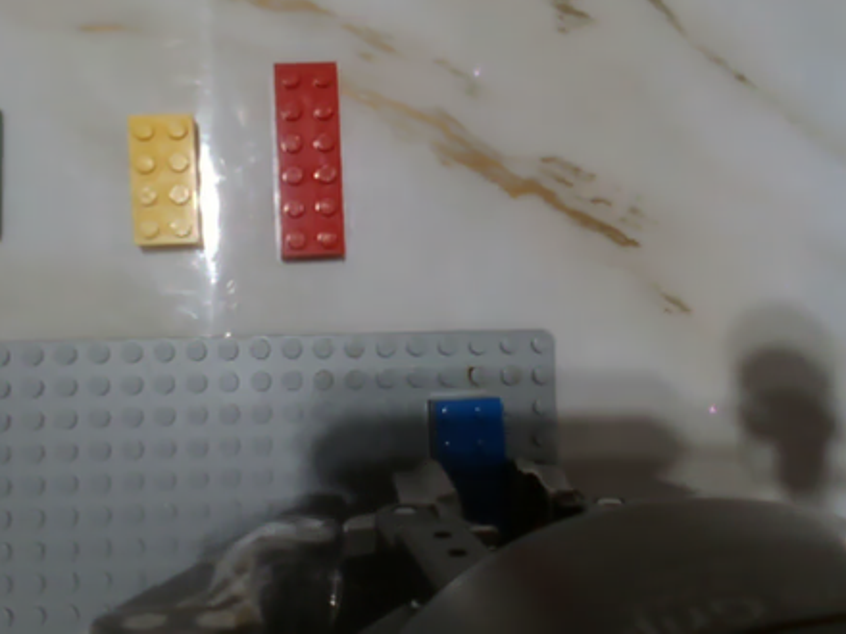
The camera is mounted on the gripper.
(1) If the blue brick seen at x=470, y=435 is tapped gently on its right side as the camera sees it, so it shifts a bit, are the red brick seen at x=310, y=131 and the blue brick seen at x=470, y=435 closer together or further apart afterwards? Return JSON.
Solution: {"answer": "closer together"}
(2) If a finger tracing straight across the picture must touch the blue brick seen at x=470, y=435 before the red brick seen at x=310, y=131, does it start from the right or left? Return JSON.
Solution: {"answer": "right"}
